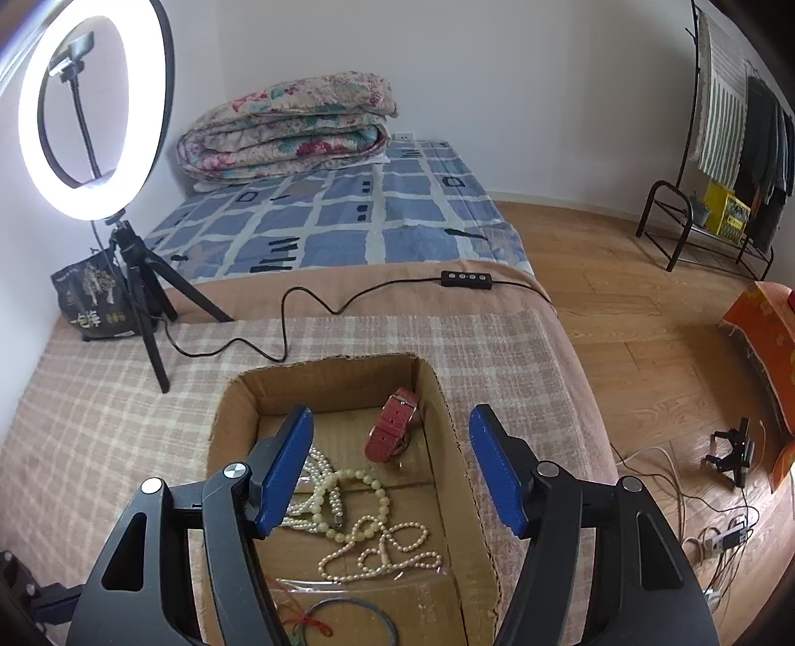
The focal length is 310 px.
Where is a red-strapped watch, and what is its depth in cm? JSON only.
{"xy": [387, 436], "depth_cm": 20.5}
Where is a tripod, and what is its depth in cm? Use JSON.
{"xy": [144, 265], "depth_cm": 25.5}
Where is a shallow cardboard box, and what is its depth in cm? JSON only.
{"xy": [445, 508], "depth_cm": 19.4}
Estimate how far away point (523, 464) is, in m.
0.075
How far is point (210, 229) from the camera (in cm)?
61.3
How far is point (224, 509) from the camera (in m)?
0.056
